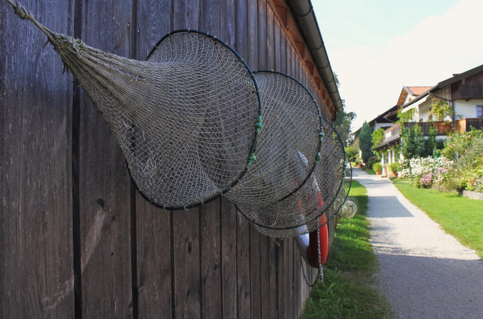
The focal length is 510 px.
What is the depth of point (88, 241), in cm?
210.5
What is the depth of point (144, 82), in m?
2.058
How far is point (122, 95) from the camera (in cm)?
200.1
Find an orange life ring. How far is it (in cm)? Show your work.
Position in the image: (311, 241)
Edges: (310, 265), (319, 191)
Apparent span = √((319 - 310)² + (265 - 191)²) = 75 px
Real span ≈ 55.7 cm
Distance from the camera = focal length × real span / apparent span = 510 × 55.7 / 75 = 378.8 cm
